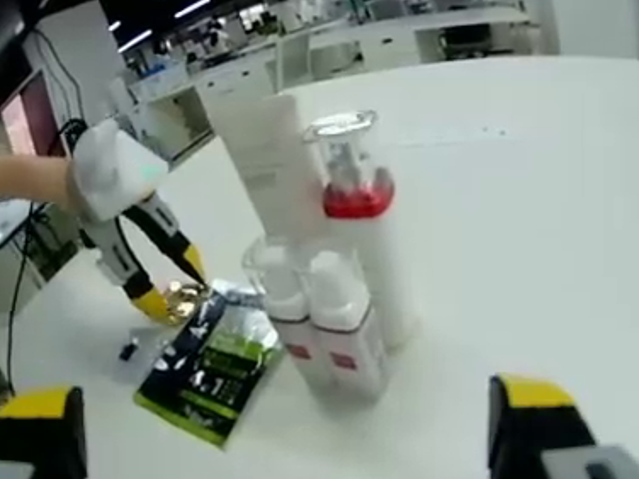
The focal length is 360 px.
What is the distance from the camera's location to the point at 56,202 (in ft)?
0.86

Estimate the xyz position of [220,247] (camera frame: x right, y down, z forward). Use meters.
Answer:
(-0.127, 0.010, 0.444)

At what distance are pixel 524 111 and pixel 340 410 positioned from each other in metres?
0.56

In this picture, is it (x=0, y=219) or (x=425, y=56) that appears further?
(x=425, y=56)

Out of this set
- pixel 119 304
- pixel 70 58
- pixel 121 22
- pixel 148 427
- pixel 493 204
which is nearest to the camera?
pixel 148 427

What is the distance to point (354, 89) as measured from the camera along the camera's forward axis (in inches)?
36.11

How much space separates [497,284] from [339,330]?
0.16 meters

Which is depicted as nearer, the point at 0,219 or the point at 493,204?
the point at 493,204

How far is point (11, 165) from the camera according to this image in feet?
0.73

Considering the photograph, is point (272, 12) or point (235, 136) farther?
point (272, 12)

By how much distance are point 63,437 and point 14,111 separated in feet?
3.13

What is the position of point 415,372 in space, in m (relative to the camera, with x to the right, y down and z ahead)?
(0.068, 0.093, 0.232)

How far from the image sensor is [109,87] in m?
3.37

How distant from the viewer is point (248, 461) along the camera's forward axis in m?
0.20

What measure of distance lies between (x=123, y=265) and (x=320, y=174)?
0.704ft

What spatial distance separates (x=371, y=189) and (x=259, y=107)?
0.08 m

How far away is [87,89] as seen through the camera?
3.41 m

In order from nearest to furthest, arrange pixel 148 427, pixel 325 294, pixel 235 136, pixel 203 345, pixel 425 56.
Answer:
pixel 325 294, pixel 235 136, pixel 148 427, pixel 203 345, pixel 425 56

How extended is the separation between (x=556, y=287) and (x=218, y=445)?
0.29 m

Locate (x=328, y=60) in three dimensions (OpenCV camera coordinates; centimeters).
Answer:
(13.2, -190.2, 346.0)

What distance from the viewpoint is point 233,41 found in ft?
15.24

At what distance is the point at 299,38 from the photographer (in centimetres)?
191.6

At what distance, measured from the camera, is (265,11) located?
14.907 ft
